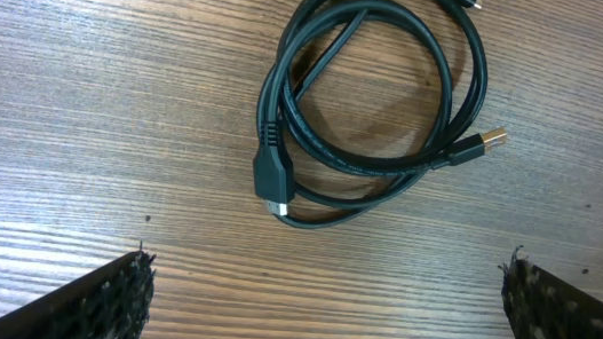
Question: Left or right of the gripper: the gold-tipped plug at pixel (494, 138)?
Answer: right

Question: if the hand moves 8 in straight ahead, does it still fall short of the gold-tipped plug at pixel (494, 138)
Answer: No.

